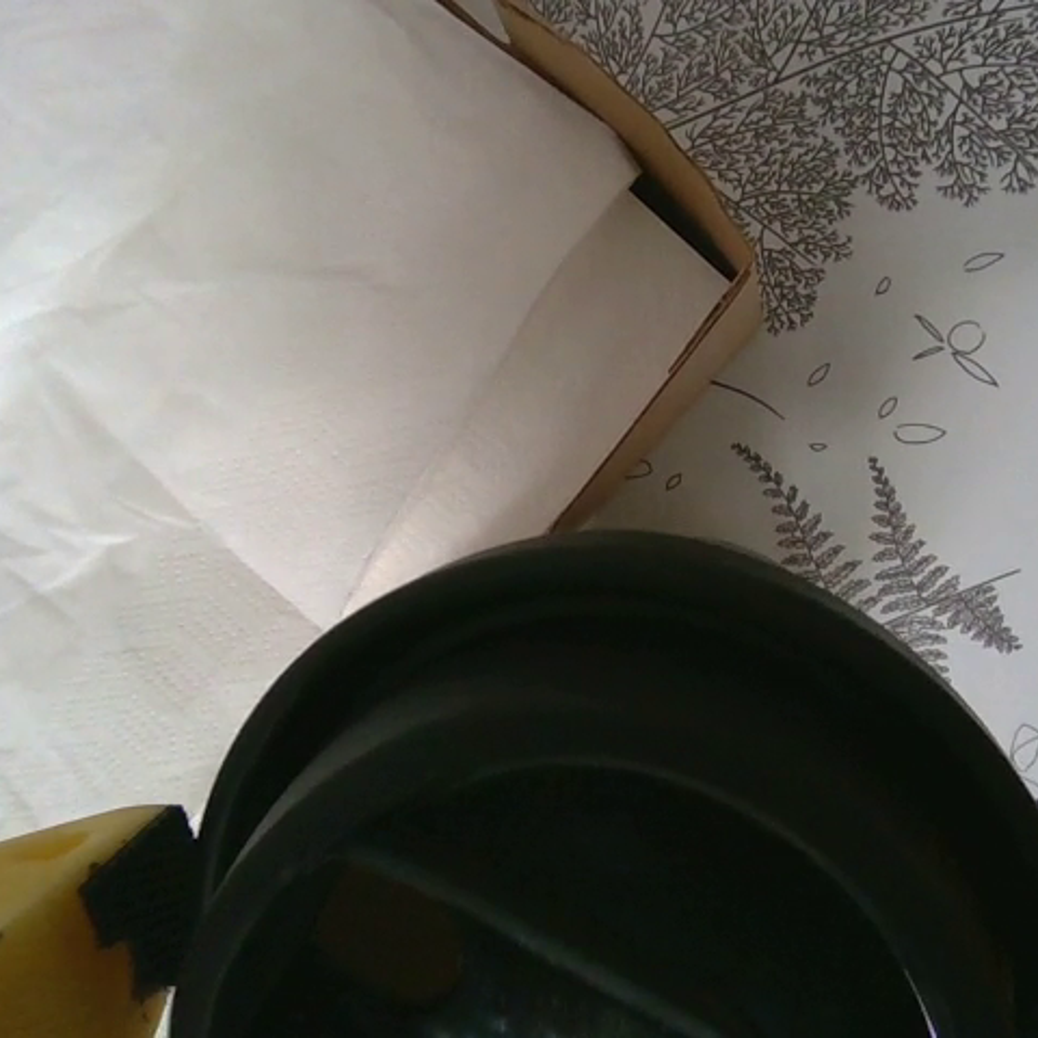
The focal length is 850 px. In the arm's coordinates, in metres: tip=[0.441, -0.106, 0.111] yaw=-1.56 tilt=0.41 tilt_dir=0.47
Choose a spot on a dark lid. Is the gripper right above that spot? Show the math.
Dark lid: pixel (621, 801)
Where the gripper would land: (616, 840)
Offset right in the picture ≈ 0.004 m
Offset up in the picture ≈ 0.012 m
Picture right, in the arm's axes = (cos(yaw), sin(yaw)) = (cos(-1.56), sin(-1.56)) = (0.011, -1.000)
Picture up, in the arm's axes = (-sin(yaw), cos(yaw)) = (1.000, 0.011)
Move = offset right * picture right + offset up * picture up = 0.004 * (0.011, -1.000) + 0.012 * (1.000, 0.011) = (0.012, -0.004) m
Target = tip + move = (0.441, -0.106) + (0.012, -0.004) = (0.453, -0.110) m
Length of the move = sqrt(0.012^2 + (-0.004)^2) = 0.013 m
Lined up (within 0.02 m)? 0.013 < 0.02, so yes
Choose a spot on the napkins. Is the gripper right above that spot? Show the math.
Napkins: pixel (167, 325)
Where the gripper would land: (616, 840)
Offset right in the picture ≈ -0.093 m
Offset up in the picture ≈ 0.068 m
Picture right, in the arm's axes = (cos(yaw), sin(yaw)) = (cos(-1.56), sin(-1.56)) = (0.011, -1.000)
Picture up, in the arm's axes = (-sin(yaw), cos(yaw)) = (1.000, 0.011)
Move = offset right * picture right + offset up * picture up = -0.093 * (0.011, -1.000) + 0.068 * (1.000, 0.011) = (0.067, 0.094) m
Target = tip + move = (0.441, -0.106) + (0.067, 0.094) = (0.508, -0.012) m
Length of the move = sqrt(0.067^2 + 0.094^2) = 0.115 m
Lined up (within 0.02 m)? 0.115 >= 0.02, so no
